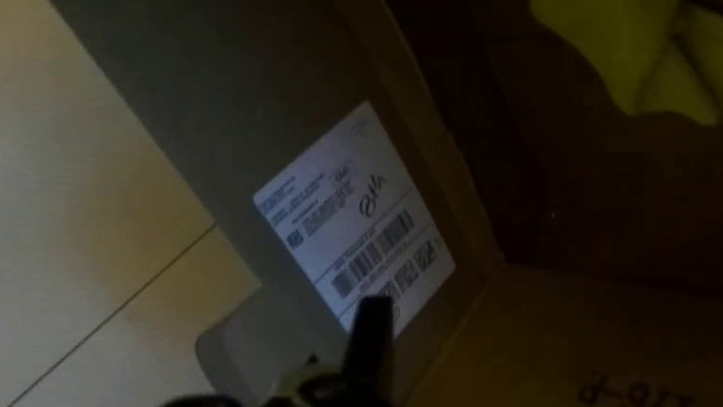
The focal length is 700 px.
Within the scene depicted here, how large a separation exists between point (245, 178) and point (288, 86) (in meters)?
0.060

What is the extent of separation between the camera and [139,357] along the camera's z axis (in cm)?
180.9

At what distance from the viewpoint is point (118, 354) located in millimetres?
1778

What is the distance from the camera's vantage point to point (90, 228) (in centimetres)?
169.6

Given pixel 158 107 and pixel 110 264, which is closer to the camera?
pixel 158 107

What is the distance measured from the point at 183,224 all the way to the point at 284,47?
1.484 m

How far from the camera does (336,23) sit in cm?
43.6

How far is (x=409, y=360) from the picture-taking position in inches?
19.14

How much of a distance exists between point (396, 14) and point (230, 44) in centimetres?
12.3

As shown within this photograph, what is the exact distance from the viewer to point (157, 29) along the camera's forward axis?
1.210ft

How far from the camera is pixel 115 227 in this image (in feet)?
5.671

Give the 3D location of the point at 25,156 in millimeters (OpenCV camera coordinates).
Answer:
(-709, -98, 1599)

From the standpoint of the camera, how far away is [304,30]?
0.422 metres

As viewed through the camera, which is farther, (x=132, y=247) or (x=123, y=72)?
(x=132, y=247)

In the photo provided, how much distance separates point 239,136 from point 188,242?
149.2 centimetres

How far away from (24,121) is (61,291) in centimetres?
38.4

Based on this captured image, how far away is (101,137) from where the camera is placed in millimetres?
1684

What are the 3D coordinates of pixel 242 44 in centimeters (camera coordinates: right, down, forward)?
(-6.4, -8.7, 39.8)

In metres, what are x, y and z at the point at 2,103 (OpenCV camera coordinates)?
(-0.737, -0.206, 1.566)

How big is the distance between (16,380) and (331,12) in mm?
1506

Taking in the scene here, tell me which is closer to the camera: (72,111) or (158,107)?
(158,107)
